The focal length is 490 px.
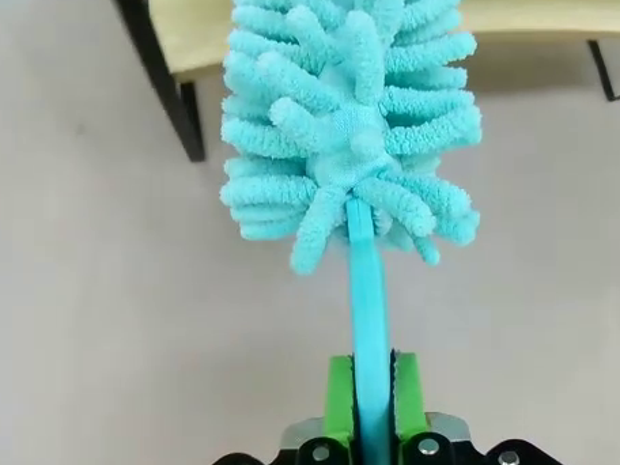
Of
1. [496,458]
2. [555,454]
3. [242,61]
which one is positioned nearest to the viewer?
[496,458]

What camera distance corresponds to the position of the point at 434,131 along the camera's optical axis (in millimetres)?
138

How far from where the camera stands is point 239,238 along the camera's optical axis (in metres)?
0.375

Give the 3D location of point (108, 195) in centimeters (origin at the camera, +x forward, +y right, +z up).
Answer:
(36.7, -15.9, 3.0)

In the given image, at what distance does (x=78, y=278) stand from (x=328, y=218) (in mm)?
292

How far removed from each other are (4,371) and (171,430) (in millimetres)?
152

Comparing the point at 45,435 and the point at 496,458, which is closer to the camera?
the point at 496,458

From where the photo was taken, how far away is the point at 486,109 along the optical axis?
1.335ft

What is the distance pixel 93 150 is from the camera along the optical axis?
1.209ft

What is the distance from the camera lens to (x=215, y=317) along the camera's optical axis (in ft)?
1.208

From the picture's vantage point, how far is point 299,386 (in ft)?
1.214

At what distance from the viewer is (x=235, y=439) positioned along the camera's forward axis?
1.184ft

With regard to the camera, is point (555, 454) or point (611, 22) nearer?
point (611, 22)

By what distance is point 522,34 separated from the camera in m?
0.242

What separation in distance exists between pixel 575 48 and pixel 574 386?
1.094ft

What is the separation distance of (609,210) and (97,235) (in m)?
0.457

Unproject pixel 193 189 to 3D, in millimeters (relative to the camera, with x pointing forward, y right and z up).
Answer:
(375, -90, 33)

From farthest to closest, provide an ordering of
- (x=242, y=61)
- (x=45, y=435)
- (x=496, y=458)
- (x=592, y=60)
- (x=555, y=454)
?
(x=592, y=60), (x=555, y=454), (x=45, y=435), (x=242, y=61), (x=496, y=458)

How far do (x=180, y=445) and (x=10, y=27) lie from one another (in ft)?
1.295

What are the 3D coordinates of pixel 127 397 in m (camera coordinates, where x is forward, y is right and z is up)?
(0.355, -0.145, -0.128)

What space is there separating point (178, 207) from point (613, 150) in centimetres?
40.8

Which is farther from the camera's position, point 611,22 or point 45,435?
point 45,435

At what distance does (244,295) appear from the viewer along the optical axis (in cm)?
37.2
